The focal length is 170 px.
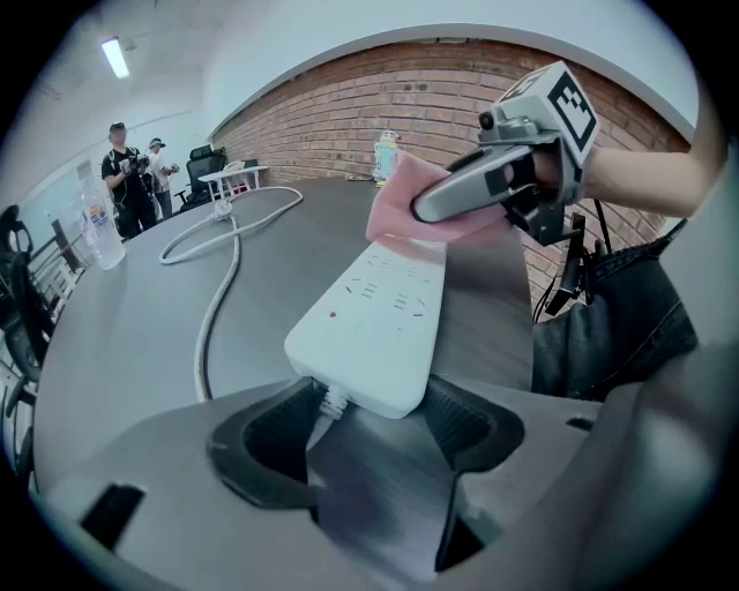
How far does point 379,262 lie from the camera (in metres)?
0.16

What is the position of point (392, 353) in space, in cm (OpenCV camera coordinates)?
(1.3, 3.5, 9.7)

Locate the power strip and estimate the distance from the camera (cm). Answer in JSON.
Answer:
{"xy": [374, 312], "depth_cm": 11.8}

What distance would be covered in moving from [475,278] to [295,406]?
240 millimetres

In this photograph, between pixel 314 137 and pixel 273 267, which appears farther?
pixel 314 137

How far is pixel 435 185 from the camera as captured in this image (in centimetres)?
12.4

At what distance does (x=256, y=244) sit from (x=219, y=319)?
14.1 centimetres

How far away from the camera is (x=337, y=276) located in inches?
7.45

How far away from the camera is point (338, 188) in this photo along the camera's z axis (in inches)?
20.80

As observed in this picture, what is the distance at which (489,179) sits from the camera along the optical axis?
0.10 metres

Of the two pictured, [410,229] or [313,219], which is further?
[313,219]

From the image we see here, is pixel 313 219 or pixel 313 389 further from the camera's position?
pixel 313 219

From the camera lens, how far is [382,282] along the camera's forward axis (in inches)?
5.57

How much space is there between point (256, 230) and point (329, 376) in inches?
11.47

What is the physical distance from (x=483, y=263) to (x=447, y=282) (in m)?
0.10

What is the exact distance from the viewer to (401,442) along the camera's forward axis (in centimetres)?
8.4

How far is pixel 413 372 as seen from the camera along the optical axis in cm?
9.0

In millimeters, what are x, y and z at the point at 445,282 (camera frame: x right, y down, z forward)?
(91, -13, 202)
